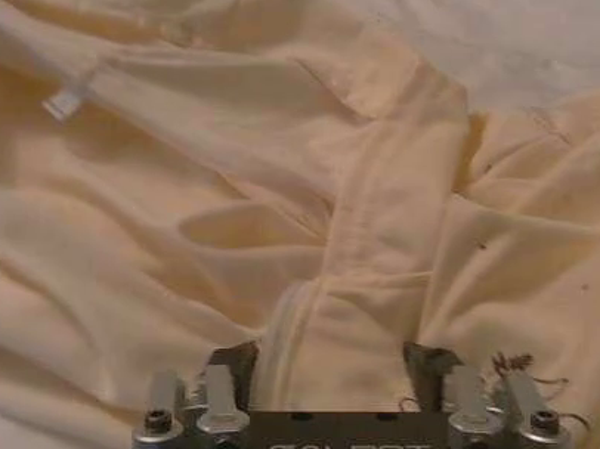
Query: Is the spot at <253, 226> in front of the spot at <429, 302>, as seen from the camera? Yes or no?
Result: no
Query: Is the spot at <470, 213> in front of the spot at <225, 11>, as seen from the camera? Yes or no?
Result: yes
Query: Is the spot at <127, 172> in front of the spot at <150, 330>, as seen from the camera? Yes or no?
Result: no
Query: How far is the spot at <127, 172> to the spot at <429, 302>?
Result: My estimate is 171 mm.
